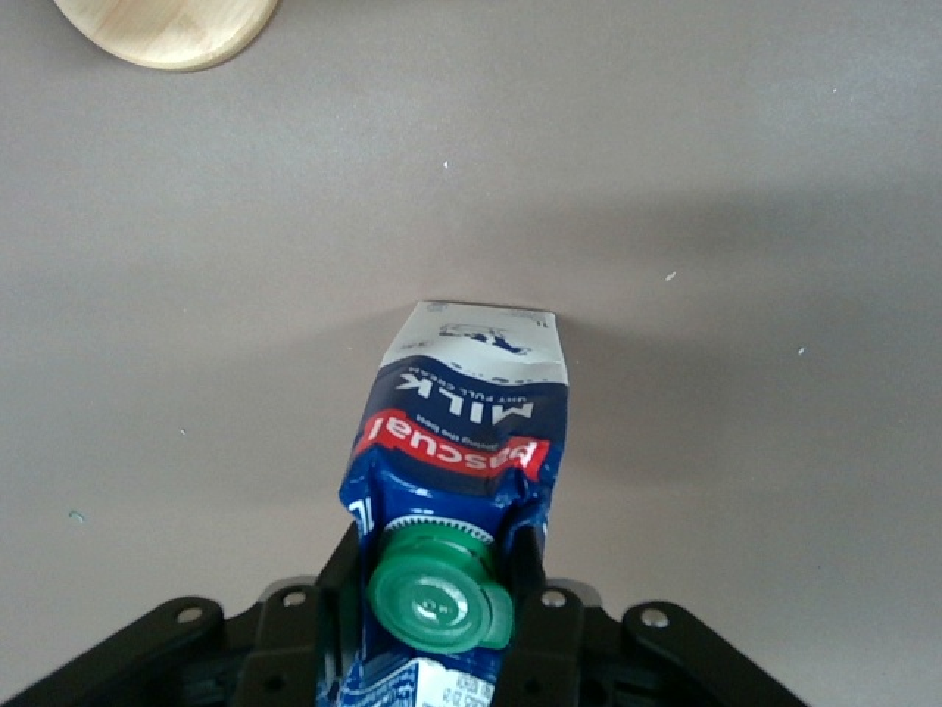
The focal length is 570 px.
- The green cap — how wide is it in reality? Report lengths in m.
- 0.032 metres
